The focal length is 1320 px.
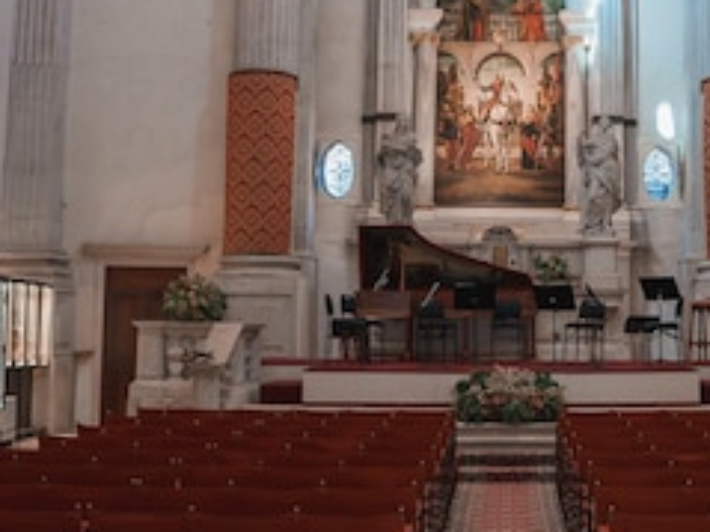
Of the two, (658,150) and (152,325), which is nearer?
(152,325)

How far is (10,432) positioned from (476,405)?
5551mm

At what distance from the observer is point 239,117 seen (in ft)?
59.6

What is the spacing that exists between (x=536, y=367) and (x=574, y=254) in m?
3.47

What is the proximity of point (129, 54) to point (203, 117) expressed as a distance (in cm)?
142

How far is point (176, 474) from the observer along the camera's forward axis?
6.84 metres

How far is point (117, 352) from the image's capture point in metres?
19.2

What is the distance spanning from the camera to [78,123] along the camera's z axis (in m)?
19.4

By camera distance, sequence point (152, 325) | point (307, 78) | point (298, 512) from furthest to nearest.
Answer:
point (307, 78)
point (152, 325)
point (298, 512)

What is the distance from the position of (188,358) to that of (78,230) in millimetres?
5151

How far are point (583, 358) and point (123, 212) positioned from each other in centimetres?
686

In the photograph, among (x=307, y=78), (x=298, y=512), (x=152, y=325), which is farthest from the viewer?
(x=307, y=78)

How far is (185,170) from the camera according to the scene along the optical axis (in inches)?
758

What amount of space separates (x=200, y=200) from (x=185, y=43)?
2.31 metres

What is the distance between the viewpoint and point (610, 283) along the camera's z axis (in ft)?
59.7

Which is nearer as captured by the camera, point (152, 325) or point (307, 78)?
point (152, 325)

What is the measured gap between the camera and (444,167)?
19102 mm

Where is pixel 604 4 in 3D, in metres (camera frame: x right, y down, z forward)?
(3.67, -3.85, 18.92)

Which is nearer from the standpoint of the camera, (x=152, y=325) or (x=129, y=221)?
(x=152, y=325)

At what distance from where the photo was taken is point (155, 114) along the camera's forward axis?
19319 millimetres

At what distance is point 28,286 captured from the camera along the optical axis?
623 inches

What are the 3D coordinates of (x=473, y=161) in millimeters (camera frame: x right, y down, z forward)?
(1732, -1515, 19074)

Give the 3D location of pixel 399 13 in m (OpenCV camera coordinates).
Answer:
(0.65, -3.71, 19.18)
